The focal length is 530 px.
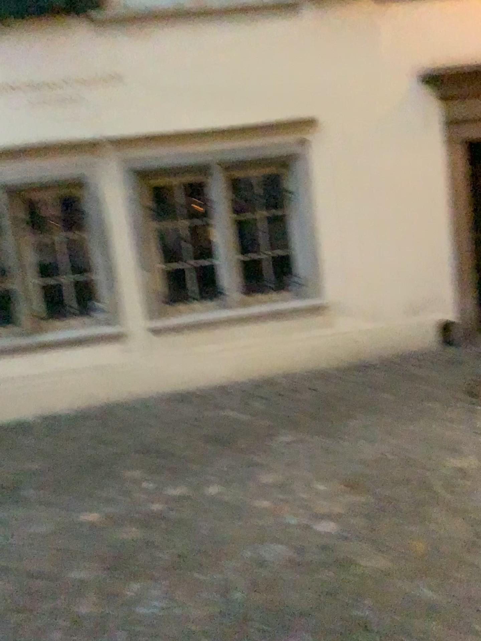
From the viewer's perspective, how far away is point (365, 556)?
2.11 metres

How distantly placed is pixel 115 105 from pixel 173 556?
3.80 m

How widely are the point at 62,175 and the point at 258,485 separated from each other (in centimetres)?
330

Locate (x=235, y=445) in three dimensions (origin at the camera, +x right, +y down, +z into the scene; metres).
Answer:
(-0.03, 0.87, 3.49)

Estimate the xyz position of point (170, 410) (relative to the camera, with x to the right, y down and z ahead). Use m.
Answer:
(-0.60, 0.85, 4.63)

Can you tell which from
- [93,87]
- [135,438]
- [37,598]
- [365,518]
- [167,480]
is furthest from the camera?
[93,87]

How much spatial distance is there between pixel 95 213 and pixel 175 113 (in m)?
1.15

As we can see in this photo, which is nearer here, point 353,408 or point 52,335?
point 353,408

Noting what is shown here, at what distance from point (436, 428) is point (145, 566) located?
6.74ft

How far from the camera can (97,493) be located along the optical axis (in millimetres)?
3018

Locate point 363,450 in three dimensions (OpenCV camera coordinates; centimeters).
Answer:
(73, 80, 311)

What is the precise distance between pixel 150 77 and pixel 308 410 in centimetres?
321

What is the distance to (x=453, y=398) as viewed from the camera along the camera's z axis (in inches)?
158

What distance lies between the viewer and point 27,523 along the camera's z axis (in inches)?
113

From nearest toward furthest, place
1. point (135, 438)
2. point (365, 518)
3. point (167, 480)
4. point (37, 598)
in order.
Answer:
point (37, 598) → point (365, 518) → point (167, 480) → point (135, 438)

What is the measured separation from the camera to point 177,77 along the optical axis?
187 inches

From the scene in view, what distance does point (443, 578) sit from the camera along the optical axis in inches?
77.9

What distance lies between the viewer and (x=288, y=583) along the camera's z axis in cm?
204

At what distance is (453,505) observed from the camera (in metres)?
2.50

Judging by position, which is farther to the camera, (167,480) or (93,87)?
(93,87)

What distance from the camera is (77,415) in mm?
4980

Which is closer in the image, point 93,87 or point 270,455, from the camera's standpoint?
point 270,455

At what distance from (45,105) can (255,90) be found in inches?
73.1
